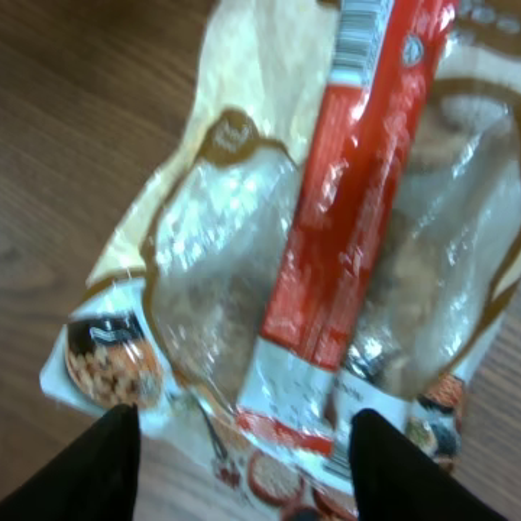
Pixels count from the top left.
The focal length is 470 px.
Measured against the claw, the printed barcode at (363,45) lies right.
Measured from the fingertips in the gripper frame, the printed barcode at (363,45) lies 33 mm to the right, 71 mm up and 77 mm forward.
